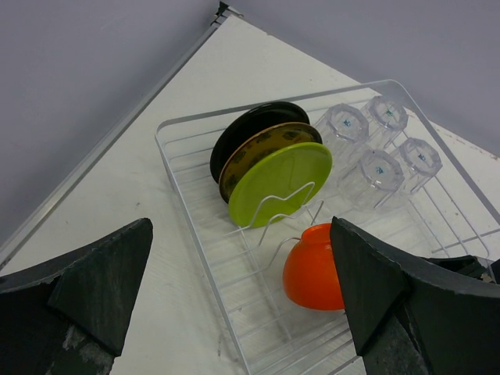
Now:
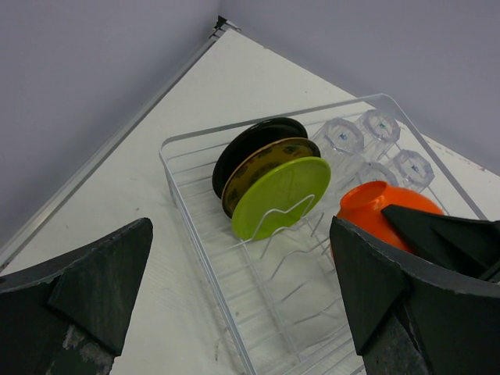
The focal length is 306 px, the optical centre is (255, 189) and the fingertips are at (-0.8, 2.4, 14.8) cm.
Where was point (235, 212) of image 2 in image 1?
[232, 197]
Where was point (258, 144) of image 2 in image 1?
[256, 128]
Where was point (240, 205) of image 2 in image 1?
[237, 191]
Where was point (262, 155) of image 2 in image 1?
[261, 140]
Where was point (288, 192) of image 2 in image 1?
[287, 178]
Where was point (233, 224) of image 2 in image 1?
[230, 210]
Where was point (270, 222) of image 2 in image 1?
[268, 209]
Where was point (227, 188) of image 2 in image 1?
[224, 173]
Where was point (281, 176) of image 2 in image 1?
[280, 162]
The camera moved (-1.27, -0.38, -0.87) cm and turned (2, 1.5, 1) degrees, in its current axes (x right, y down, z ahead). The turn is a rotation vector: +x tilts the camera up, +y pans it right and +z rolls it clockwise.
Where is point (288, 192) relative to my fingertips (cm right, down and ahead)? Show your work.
Match in image 1: (287, 178)
Lens distortion: small
With the camera's turn undone = (287, 178) rotated by (-2, -1.5, -1) degrees = (279, 188)
Shift in x = 279 - 288 = -9 px, too small to triangulate
Depth: about 38.3 cm
Right of the camera = (x - centre x) * depth / focal length = (288 - 255) * 38.3 / 306 = 4.1 cm
Down from the camera = (y - centre y) * depth / focal length = (192 - 189) * 38.3 / 306 = 0.4 cm
From the fingertips = (right, down, depth) - fingertips = (4.1, 0.4, 38.3) - (-0.8, 2.4, 14.8) = (4.9, -2.0, 23.5) cm
Between the fingers? no
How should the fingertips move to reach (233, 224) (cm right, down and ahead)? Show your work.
Match in image 1: (230, 210)
Lens distortion: small
With the camera's turn undone = (230, 210) rotated by (-2, -1.5, -1) degrees = (222, 221)
Shift in x = 222 - 233 = -11 px
Pixels from centre = 222 - 255 = -33 px
Depth = (focal length * move right - pixels from centre * move ahead) / shift = (306 * (-1.27) - (-33) * (-0.87)) / (-11) = (-388.62 - 28.71) / (-11) = -417.33 / (-11) = 37.9 cm
Right of the camera = (x - centre x) * depth / focal length = (233 - 255) * 37.9 / 306 = -2.7 cm
Down from the camera = (y - centre y) * depth / focal length = (224 - 189) * 37.9 / 306 = 4.3 cm
From the fingertips = (right, down, depth) - fingertips = (-2.7, 4.3, 37.9) - (-0.8, 2.4, 14.8) = (-1.9, 1.9, 23.1) cm
Between the fingers? no
